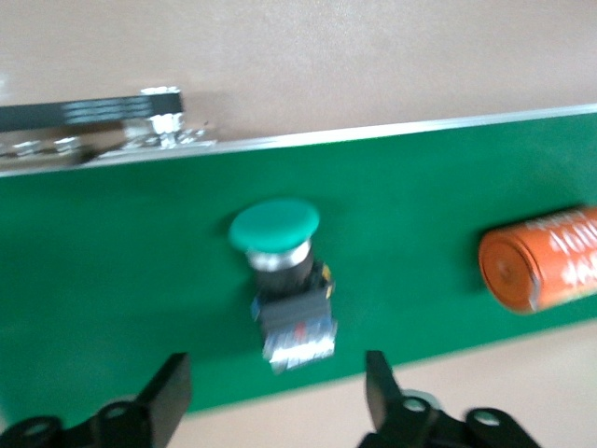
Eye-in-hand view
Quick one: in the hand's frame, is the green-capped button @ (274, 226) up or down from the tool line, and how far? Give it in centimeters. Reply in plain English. The up/down move of the end effector in its own frame that lines it up with the green-capped button @ (274, 226) is 6.2 cm up.
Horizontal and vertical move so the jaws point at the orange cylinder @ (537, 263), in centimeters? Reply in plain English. The alignment correction needed for the orange cylinder @ (537, 263) in the end effector's frame is 13.3 cm to the right and 4.2 cm up.
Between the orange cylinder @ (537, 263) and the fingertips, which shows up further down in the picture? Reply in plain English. In the picture, the fingertips appear further down.
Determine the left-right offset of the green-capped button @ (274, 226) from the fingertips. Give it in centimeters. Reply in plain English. Relative to the jaws, the side-to-side position of the green-capped button @ (274, 226) is 0.2 cm to the left.
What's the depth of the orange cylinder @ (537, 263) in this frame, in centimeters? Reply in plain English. The camera is separated from the orange cylinder @ (537, 263) by 18.6 cm.
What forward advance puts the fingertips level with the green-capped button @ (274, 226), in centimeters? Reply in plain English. Depth-wise, along the approach, the green-capped button @ (274, 226) lies in front of the fingers by 1.2 cm.
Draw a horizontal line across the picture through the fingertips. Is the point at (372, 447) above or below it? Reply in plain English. In the picture, the point at (372, 447) is below the fingertips.
